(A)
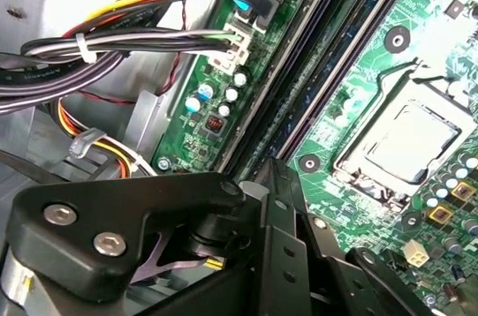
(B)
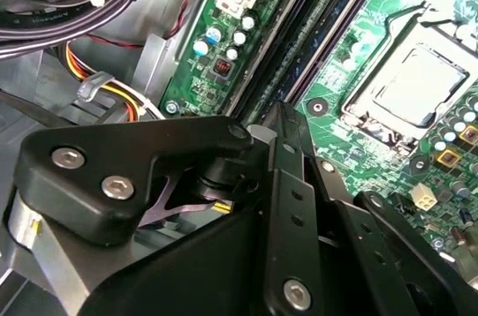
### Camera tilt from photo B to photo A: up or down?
Up.

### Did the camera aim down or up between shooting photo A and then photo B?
Down.

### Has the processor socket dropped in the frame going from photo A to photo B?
No.

